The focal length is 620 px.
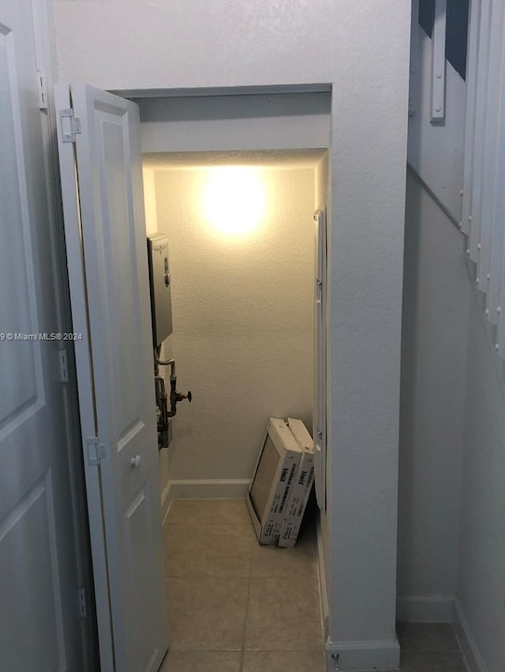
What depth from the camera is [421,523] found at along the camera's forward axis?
238 centimetres

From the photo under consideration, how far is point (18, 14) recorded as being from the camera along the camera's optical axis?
5.36 ft

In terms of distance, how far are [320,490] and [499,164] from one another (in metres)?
1.40

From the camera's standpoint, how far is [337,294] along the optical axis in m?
1.99

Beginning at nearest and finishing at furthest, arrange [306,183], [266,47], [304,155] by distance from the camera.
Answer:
1. [266,47]
2. [304,155]
3. [306,183]

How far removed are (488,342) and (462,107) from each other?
79 cm

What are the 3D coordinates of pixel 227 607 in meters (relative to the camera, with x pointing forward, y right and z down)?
(2.57, -0.10, 1.12)

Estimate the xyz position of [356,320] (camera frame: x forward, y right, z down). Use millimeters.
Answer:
(2006, 336, -50)

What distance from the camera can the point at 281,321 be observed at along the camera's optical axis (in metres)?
3.33

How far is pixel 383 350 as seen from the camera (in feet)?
6.62

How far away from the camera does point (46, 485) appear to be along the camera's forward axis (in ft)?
5.98

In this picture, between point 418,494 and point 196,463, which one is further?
point 196,463

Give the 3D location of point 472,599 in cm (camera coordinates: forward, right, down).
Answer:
(219, 78, 93)

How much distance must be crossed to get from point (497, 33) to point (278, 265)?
1729 mm

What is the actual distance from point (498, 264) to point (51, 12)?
1476 mm

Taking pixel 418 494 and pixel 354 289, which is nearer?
pixel 354 289

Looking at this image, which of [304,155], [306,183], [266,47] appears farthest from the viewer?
[306,183]

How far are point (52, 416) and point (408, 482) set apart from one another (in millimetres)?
1326

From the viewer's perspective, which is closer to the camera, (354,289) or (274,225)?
(354,289)

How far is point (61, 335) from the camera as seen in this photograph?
1.89m

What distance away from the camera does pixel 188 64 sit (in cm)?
186

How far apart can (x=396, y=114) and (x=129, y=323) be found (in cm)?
103

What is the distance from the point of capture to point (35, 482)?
1749mm
